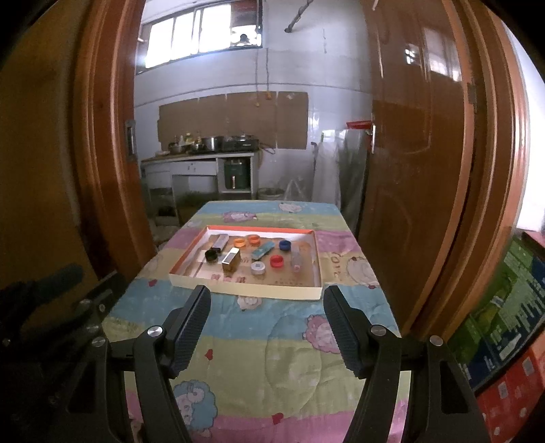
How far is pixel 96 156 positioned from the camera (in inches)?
11.06

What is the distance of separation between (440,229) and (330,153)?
3.896 ft

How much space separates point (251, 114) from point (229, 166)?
0.697 meters

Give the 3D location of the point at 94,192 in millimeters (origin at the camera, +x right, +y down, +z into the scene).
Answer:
(-342, -80, 300)

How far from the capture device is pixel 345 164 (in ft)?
5.940

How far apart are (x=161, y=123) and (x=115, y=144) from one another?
2383 millimetres

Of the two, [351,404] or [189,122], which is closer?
[351,404]

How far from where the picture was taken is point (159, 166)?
185.8 centimetres

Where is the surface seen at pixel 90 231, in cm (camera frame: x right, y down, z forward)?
(-37.9, -0.3, 32.8)

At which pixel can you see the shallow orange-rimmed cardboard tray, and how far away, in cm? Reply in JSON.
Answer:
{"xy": [245, 290], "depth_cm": 37.2}

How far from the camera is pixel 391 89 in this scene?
2.265ft

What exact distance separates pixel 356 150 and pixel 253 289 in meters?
1.592

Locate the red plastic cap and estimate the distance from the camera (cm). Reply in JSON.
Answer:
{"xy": [277, 261], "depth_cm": 45.9}

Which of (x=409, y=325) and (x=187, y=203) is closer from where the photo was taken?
(x=409, y=325)

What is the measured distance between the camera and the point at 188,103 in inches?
79.02

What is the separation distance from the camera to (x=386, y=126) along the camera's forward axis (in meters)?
0.836

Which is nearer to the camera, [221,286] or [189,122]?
[221,286]

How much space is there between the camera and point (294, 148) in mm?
2177

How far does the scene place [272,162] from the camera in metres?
2.247
